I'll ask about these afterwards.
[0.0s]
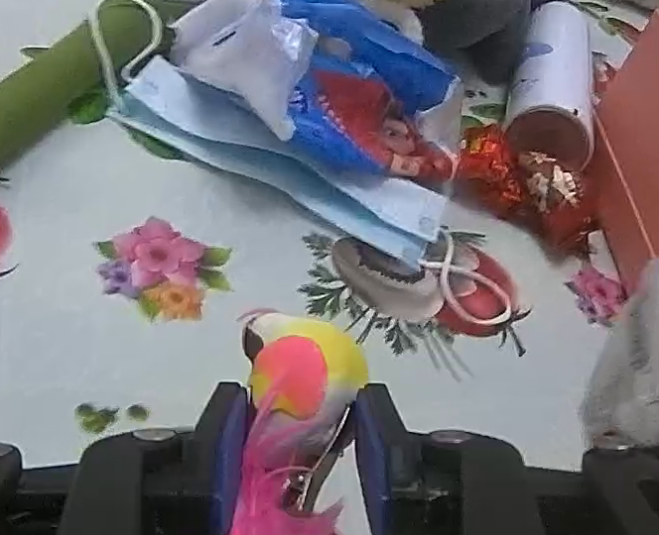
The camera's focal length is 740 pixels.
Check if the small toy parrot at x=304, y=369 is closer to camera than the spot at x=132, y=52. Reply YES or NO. YES
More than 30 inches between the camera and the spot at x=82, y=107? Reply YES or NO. NO
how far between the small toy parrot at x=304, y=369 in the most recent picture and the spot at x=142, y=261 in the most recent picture 6.7 inches
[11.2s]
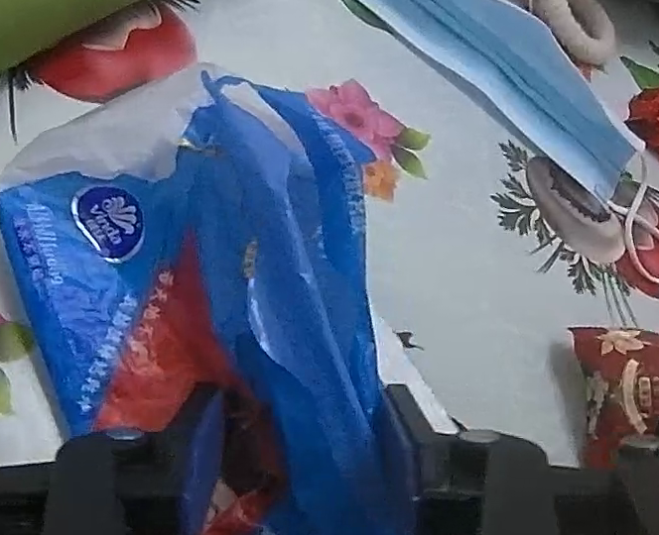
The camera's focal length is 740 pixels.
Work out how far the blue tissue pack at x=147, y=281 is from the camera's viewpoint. 6.5 inches
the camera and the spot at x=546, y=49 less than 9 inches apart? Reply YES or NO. NO
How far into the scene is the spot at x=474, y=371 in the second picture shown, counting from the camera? 9.7 inches
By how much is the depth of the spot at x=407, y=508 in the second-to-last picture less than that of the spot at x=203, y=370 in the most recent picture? 2.3 inches
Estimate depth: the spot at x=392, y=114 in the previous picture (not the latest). 15.6 inches
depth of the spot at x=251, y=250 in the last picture 6.0 inches
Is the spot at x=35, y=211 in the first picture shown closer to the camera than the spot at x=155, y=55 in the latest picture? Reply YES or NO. NO
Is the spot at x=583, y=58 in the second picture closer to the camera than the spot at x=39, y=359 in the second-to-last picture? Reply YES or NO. NO
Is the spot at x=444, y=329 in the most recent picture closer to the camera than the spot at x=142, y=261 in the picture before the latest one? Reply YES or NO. YES
